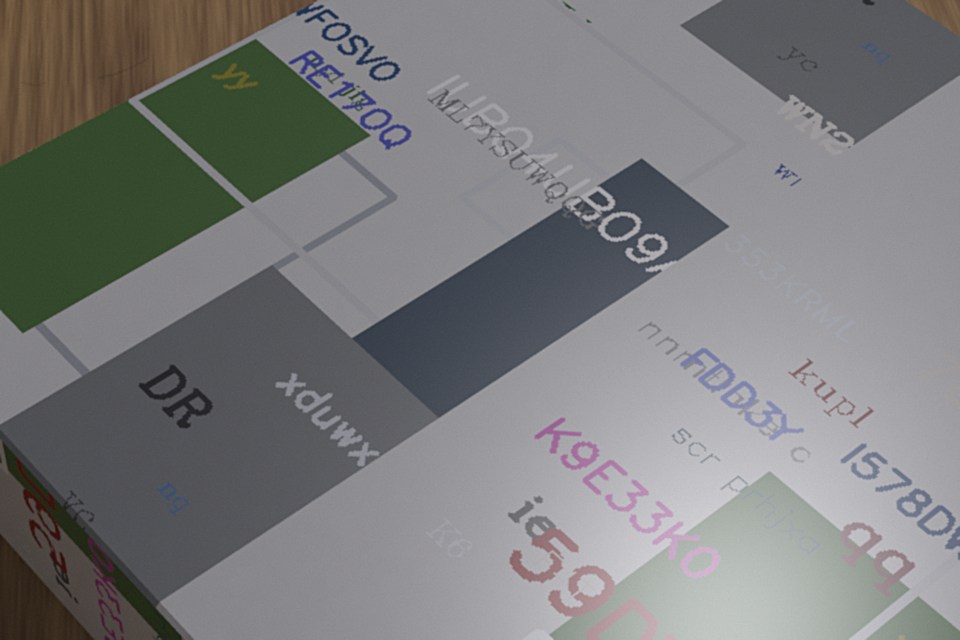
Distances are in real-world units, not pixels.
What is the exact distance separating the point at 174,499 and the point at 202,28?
155 millimetres

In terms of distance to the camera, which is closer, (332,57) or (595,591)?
(595,591)

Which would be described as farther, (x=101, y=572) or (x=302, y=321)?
(x=302, y=321)

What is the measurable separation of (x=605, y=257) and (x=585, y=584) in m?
0.068

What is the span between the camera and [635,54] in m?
0.407

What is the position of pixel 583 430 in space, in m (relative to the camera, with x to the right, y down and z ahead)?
(0.017, 0.018, 0.346)

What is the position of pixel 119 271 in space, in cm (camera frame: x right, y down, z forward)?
(-6.1, -0.8, 36.5)

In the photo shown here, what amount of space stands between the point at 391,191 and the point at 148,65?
0.311 ft

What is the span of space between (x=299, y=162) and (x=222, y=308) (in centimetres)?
3.7

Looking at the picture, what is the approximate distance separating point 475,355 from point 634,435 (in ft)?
0.099

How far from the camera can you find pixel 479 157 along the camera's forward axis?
38.7 centimetres

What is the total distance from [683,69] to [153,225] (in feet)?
0.342

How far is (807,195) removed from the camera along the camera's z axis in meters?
0.383

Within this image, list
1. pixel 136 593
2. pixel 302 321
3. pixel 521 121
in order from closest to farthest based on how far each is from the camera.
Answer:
pixel 136 593 → pixel 302 321 → pixel 521 121

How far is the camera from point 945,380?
356mm

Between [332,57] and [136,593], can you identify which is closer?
[136,593]

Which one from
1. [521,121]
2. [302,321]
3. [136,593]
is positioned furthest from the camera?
[521,121]

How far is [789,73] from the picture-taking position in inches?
15.93

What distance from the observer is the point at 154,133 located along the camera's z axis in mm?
388

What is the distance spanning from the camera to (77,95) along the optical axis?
1.459ft

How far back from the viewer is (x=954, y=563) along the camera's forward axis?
33.1 cm

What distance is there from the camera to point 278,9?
0.465 metres

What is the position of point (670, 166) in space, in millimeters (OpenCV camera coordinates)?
(34, -28, 387)
